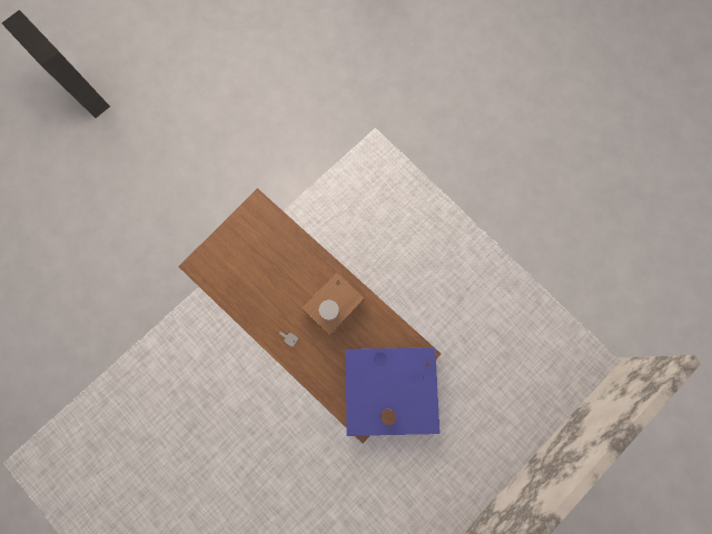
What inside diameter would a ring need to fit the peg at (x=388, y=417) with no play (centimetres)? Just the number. 3
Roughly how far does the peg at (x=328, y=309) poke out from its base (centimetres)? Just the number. 3
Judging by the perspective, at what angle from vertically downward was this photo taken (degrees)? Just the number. 11
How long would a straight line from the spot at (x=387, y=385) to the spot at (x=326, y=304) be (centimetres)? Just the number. 23
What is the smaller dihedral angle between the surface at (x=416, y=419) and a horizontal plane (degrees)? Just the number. 0
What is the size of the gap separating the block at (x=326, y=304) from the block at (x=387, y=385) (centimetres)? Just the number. 5
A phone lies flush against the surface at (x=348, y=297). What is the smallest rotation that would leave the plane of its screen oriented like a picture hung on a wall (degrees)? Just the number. 90
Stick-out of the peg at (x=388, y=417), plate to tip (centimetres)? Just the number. 2
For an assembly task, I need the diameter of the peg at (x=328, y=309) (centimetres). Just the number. 5
